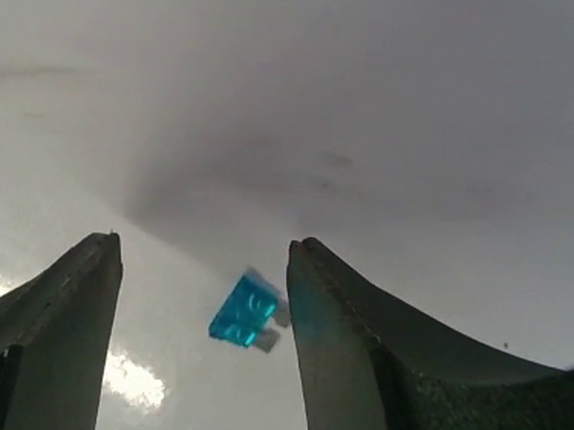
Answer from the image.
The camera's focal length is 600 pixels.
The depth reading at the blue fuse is 171 mm.
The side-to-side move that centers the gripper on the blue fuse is 16 mm to the right.
